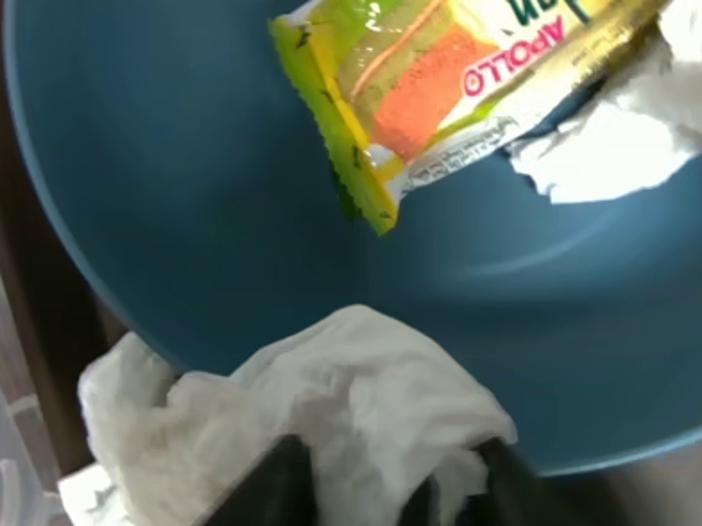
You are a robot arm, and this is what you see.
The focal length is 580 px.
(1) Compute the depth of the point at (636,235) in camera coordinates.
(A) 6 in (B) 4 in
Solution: A
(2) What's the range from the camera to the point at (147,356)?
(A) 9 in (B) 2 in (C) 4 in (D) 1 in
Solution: C
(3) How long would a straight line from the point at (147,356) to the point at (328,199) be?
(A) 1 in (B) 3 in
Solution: B
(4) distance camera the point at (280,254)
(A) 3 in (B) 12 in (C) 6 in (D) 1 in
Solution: C
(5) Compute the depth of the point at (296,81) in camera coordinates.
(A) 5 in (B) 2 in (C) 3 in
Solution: A
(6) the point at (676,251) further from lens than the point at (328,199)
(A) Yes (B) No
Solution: B
